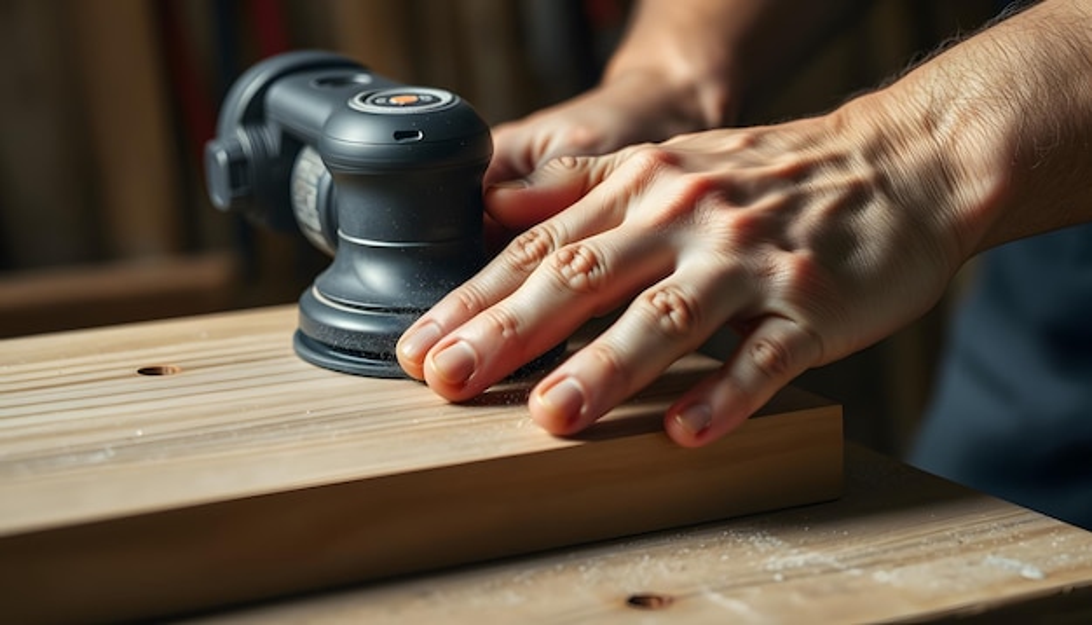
How far is the point at <902, 96> from the sander housing at <356, 194>? Reply in plain English. -> ~0.204 m
The sander housing at <356, 194> — depth? Reply in plain English. -> Estimated at 0.736 m.
I need the actual distance from the point at <974, 227> to the point at <450, 501>, not the on-screen one. Reply in plain English. -> My estimate is 0.222 m.
How far does the point at <450, 501> lie from the point of view of this shot? Reply in plain English. -> 0.637 m, roughly.
the depth at the point at <480, 198>? Reply in plain English. -> Its depth is about 0.745 m.
